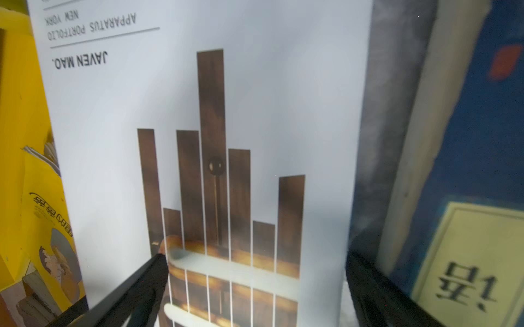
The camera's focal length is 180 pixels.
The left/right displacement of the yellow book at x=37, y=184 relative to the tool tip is 21.5 centimetres to the left.
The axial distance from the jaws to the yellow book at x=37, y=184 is 9.2 centimetres.
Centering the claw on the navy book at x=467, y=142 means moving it 7.3 centimetres to the right and 6.4 centimetres up.
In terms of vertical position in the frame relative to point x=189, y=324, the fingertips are further up.
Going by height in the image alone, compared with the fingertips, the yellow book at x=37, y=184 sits higher.
